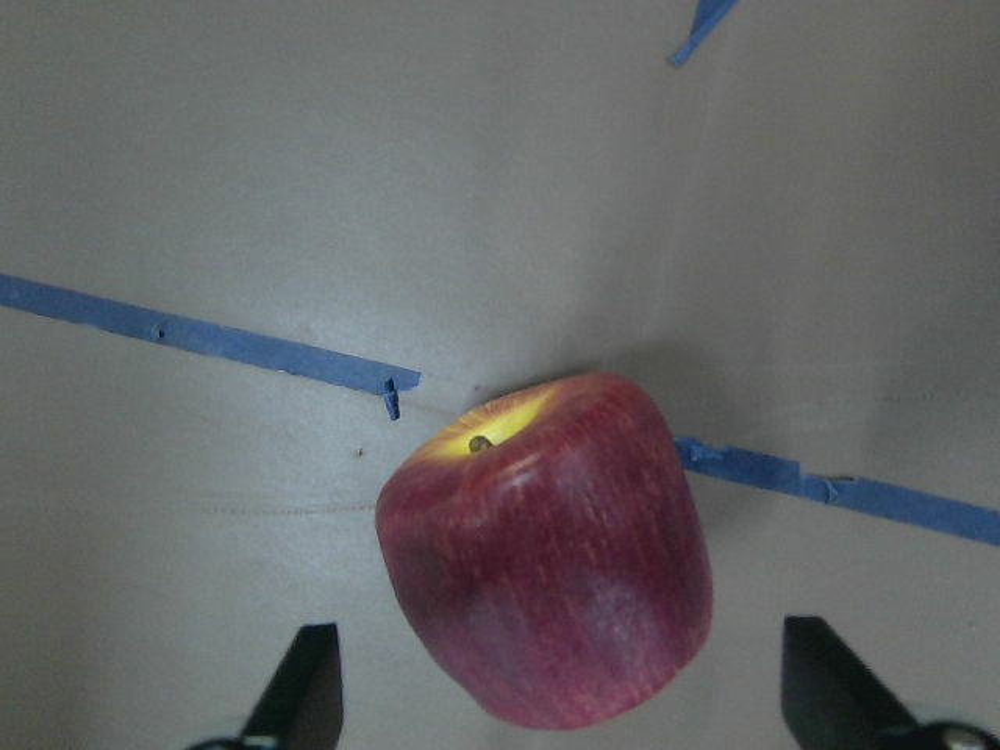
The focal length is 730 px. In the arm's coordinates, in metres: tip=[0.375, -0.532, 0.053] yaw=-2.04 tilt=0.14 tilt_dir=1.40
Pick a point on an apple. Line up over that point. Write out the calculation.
Apple: at (539, 530)
Going straight down, the gripper lands at: (556, 636)
Offset right in the picture ≈ -0.002 m
Offset up in the picture ≈ 0.030 m
Picture right, in the arm's axes = (cos(yaw), sin(yaw)) = (cos(-2.04), sin(-2.04)) = (-0.452, -0.892)
Picture up, in the arm's axes = (-sin(yaw), cos(yaw)) = (0.892, -0.452)
Move = offset right * picture right + offset up * picture up = -0.002 * (-0.452, -0.892) + 0.030 * (0.892, -0.452) = (0.028, -0.012) m
Goal = tip + move = (0.375, -0.532) + (0.028, -0.012) = (0.403, -0.544) m
Distance to move = sqrt(0.028^2 + (-0.012)^2) = 0.030 m
Lined up already (within 0.02 m)? 0.030 >= 0.02, so no
